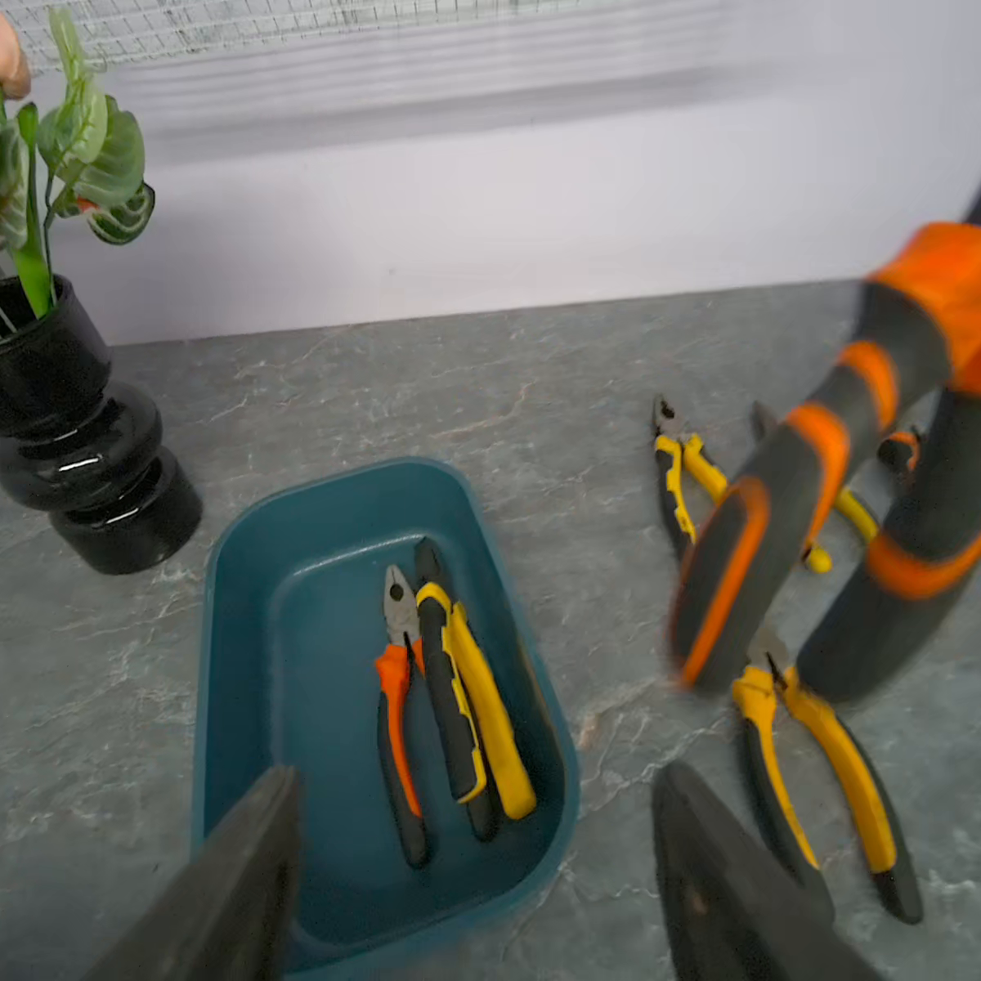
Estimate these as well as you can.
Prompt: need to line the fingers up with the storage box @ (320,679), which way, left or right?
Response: left

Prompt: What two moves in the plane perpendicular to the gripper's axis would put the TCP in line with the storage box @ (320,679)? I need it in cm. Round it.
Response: left by 9, then down by 17

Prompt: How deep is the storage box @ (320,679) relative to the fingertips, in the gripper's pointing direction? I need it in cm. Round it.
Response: 19

